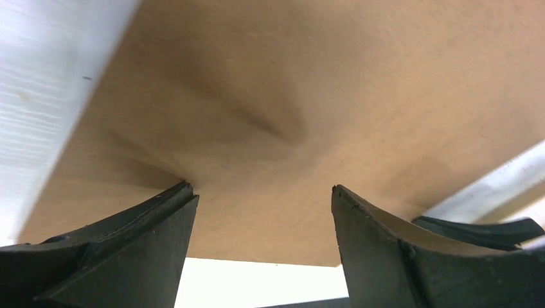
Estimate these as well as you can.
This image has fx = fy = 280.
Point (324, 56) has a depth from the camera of 115 mm.
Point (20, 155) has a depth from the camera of 111 mm.
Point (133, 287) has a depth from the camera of 85 mm.
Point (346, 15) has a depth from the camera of 104 mm.
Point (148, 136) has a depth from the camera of 121 mm.
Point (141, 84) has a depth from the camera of 103 mm.
